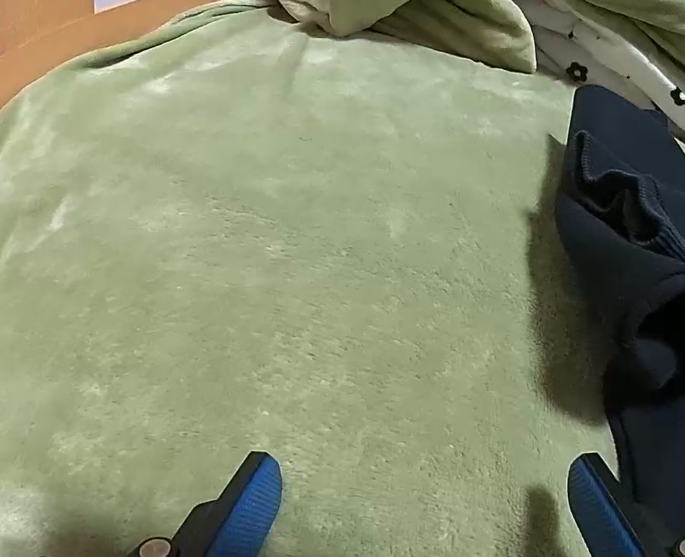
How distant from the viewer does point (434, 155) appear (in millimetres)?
253

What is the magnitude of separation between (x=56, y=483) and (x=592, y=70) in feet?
1.919

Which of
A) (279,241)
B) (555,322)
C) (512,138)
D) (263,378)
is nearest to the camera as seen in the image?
(263,378)

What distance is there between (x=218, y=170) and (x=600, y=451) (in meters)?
0.213

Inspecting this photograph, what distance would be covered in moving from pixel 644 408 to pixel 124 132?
0.311 meters

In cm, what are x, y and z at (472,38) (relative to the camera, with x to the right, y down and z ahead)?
(12.8, -27.0, 43.0)

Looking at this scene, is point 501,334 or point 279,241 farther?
point 279,241

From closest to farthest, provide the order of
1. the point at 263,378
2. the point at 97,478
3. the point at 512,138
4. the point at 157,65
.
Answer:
the point at 97,478
the point at 263,378
the point at 512,138
the point at 157,65

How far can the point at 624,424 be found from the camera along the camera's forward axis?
5.04 inches

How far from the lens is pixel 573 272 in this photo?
18.8 centimetres

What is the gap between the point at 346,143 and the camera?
25.4 centimetres

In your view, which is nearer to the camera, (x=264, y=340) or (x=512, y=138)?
(x=264, y=340)

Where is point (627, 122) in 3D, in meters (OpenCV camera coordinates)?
(0.167, -0.103, 0.223)

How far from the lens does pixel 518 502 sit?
0.362 ft

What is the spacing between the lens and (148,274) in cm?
16.7

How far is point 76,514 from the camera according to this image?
0.098 m

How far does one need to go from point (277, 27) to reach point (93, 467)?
466 mm

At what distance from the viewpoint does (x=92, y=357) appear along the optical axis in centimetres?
13.7

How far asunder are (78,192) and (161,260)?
0.082 meters

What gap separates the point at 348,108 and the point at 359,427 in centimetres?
22.9

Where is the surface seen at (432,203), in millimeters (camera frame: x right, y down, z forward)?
(43, -37, 215)

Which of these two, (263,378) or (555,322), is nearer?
(263,378)

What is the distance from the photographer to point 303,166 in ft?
0.759
